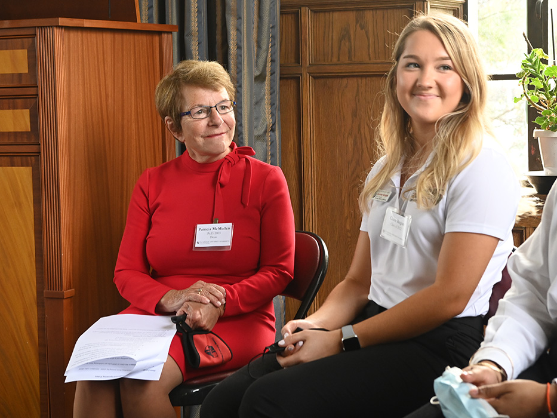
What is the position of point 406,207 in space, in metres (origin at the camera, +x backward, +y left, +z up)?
(-1.54, -0.33, 0.00)

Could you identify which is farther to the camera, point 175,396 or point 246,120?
point 246,120

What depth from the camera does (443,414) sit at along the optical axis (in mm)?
1129

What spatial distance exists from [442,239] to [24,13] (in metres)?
1.89

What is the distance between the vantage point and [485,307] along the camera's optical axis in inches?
59.7

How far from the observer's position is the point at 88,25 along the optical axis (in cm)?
218

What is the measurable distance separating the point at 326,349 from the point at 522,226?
0.91 metres

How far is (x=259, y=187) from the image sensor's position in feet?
6.60

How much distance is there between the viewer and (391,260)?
1568mm

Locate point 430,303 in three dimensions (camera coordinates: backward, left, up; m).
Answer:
(-1.39, -0.35, -0.22)

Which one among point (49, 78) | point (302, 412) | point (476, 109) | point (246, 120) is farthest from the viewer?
point (246, 120)

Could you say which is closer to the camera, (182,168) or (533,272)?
(533,272)

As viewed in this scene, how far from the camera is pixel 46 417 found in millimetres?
2193

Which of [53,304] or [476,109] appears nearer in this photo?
[476,109]

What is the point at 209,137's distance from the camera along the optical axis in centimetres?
207

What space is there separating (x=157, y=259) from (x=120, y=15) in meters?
1.01

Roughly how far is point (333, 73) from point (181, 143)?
0.84m

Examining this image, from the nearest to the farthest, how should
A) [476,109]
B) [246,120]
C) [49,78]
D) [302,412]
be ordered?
[302,412] < [476,109] < [49,78] < [246,120]

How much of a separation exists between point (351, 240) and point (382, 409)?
180 centimetres

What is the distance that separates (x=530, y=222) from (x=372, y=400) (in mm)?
970

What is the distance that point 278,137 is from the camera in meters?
2.99

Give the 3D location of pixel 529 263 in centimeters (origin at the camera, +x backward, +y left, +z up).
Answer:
(-133, -55, -12)

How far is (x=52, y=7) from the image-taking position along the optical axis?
2.38m
